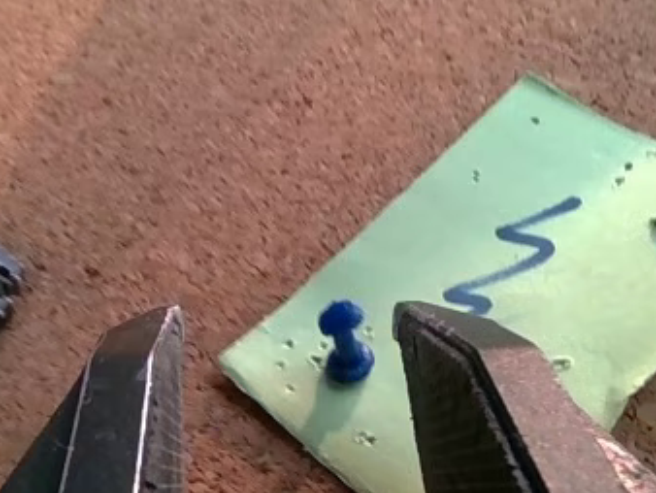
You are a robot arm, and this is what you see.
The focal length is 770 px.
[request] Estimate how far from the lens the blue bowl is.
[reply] I can't spot any blue bowl.
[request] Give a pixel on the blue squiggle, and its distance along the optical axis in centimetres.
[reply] (x=534, y=259), 12.9 centimeters
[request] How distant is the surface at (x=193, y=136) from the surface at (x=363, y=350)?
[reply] 6.3 centimeters
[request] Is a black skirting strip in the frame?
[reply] nope
